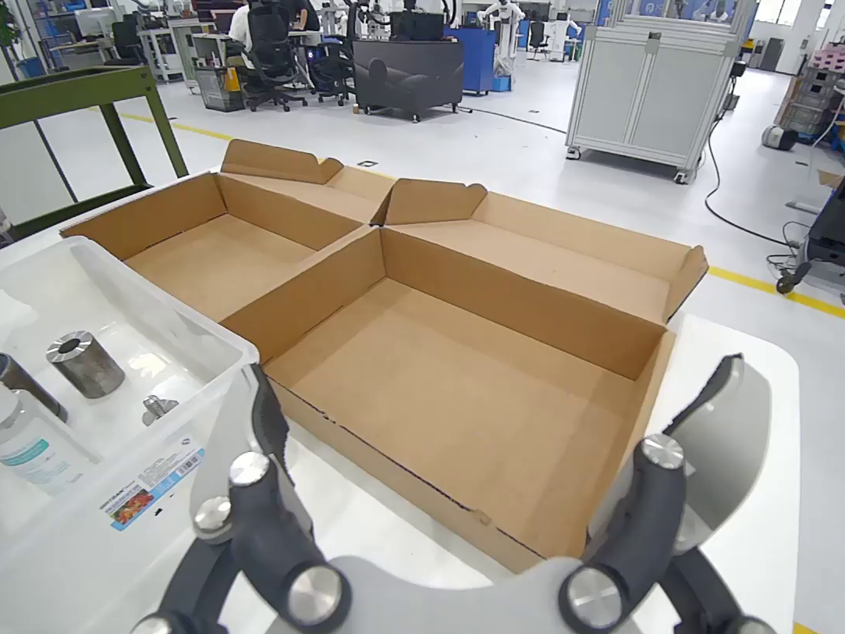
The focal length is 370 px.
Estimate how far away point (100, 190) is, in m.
2.075
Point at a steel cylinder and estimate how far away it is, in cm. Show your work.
Pixel: (85, 365)
Edge pixels: (60, 338), (114, 391)
Span in pixels = sqrt((114 - 60)^2 + (391 - 338)^2) = 76 px
True span: about 6.3 cm
Distance from the camera = focal length * true span / span in pixels = 370 * 6.3 / 76 = 30.7 cm
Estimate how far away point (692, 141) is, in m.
2.267
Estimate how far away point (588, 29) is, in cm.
217.6
